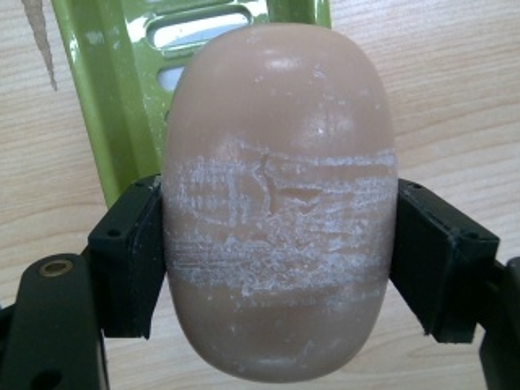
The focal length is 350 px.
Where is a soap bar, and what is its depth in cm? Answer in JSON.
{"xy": [281, 166], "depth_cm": 6.6}
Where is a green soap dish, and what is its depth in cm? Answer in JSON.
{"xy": [132, 39], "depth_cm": 14.6}
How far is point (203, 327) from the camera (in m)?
0.075
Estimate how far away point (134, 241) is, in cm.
6.8
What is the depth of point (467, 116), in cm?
16.2
